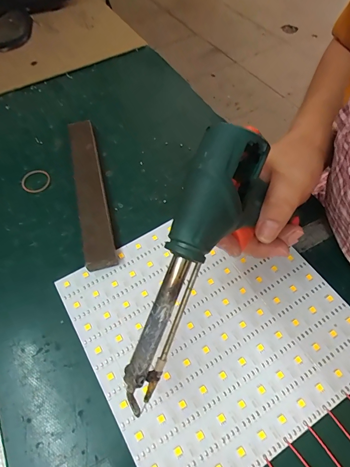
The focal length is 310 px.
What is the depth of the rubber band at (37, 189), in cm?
36.7
